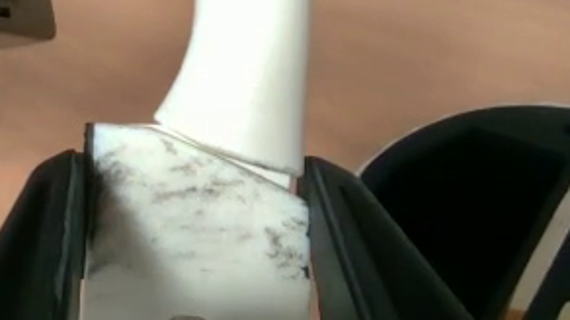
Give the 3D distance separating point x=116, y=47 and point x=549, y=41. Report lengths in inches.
approximately 14.7 inches
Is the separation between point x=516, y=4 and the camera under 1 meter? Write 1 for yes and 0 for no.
1
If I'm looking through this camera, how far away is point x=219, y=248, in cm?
approximately 12.1 centimeters
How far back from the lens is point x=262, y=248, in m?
approximately 0.123 meters
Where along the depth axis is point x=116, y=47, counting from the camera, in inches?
approximately 24.4 inches
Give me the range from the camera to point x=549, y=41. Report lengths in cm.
approximately 54.3 centimeters
